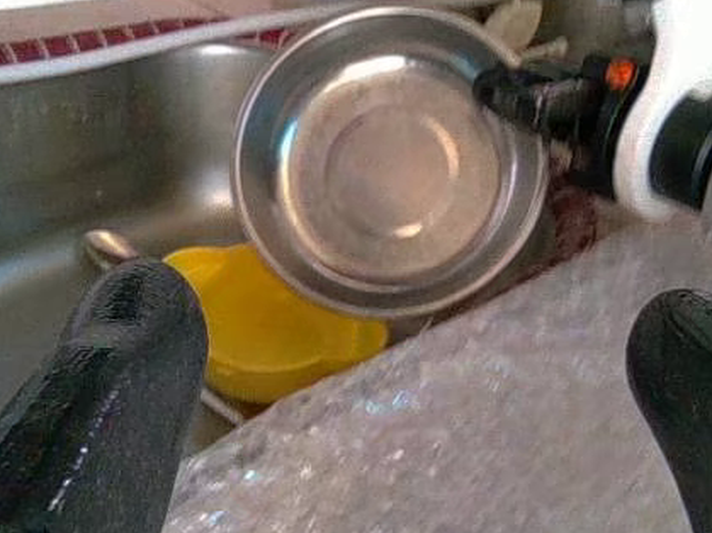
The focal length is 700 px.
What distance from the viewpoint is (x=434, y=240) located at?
37.1 cm

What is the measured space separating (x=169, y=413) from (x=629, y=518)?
0.443 ft

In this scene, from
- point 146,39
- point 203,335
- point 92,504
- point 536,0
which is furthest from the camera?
point 536,0

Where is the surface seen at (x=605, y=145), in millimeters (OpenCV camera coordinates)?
(100, -49, 273)

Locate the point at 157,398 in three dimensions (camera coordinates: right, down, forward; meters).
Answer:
(-0.023, 0.016, 0.081)

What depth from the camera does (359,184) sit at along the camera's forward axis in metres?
0.38

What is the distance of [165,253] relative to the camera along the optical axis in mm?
507

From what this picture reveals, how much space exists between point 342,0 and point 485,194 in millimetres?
253

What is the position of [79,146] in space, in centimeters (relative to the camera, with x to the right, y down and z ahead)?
(-18.3, -7.9, 45.9)

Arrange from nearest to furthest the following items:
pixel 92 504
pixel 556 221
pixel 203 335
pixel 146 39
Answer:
pixel 92 504, pixel 203 335, pixel 556 221, pixel 146 39

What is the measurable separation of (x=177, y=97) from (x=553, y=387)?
0.37 metres

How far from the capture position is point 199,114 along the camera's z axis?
50.0cm

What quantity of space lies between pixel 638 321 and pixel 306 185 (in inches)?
11.27

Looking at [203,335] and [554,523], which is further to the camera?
[554,523]

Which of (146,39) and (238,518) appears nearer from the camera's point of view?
(238,518)

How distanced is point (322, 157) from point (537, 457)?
0.23 meters

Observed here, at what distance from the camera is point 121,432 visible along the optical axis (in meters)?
0.07

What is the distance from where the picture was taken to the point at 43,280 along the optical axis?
0.47m

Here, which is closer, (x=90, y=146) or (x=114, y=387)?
(x=114, y=387)

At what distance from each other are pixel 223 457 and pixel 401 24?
0.26 metres

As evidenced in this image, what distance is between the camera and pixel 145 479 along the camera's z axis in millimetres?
78

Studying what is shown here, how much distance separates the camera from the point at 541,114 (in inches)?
11.10

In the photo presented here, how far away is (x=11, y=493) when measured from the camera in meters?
0.06
